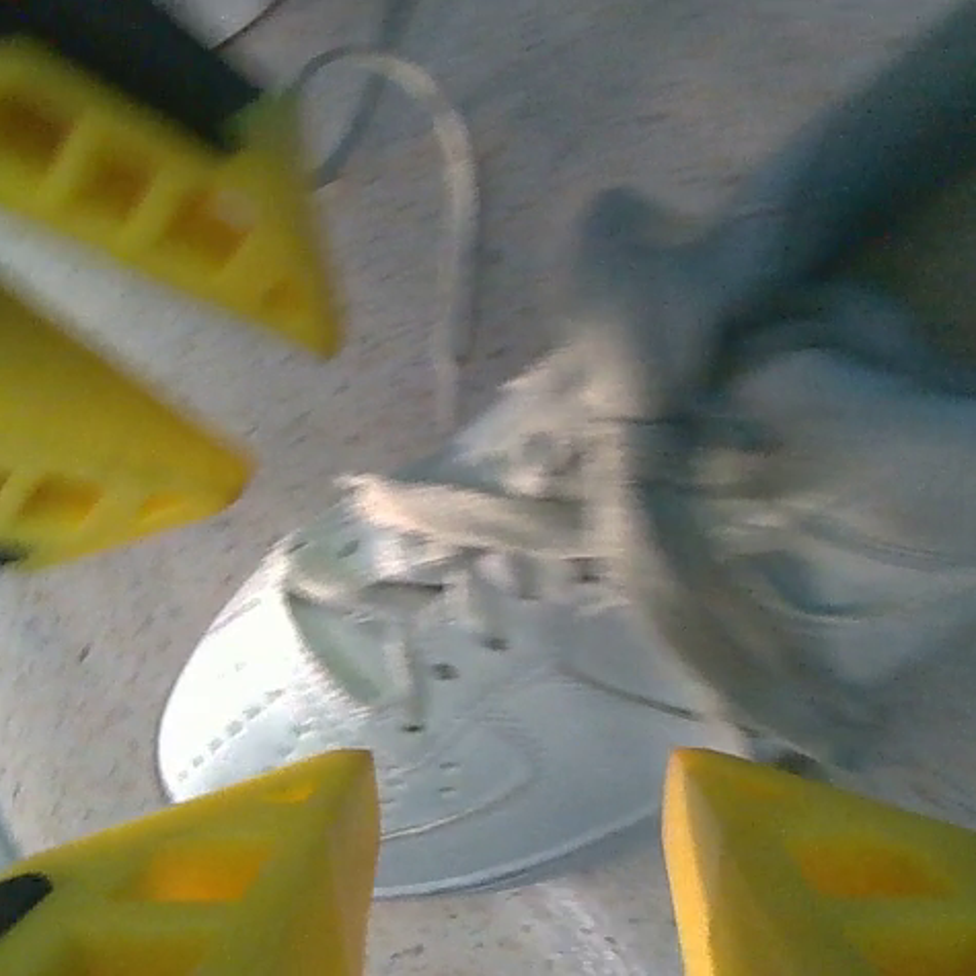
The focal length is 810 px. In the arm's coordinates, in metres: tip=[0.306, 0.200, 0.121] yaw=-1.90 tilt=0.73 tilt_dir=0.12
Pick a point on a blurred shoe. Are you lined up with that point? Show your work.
Blurred shoe: pixel (444, 709)
Spot straight below the gripper: (633, 737)
Error right in the picture ≈ -0.034 m
Error up in the picture ≈ 0.004 m
Picture right, in the arm's axes = (cos(yaw), sin(yaw)) = (cos(-1.90), sin(-1.90)) = (-0.323, -0.946)
Picture up, in the arm's axes = (-sin(yaw), cos(yaw)) = (0.946, -0.323)
Move = error right · picture right + error up · picture up = -0.034 · (-0.323, -0.946) + 0.004 · (0.946, -0.323) = (0.015, 0.031) m
New position = tip + move = (0.306, 0.200) + (0.015, 0.031) = (0.321, 0.231) m
Distance to move = √(0.015² + 0.031²) = 0.034 m
Lined up (within 0.02 m)? 0.034 ≥ 0.02, so no
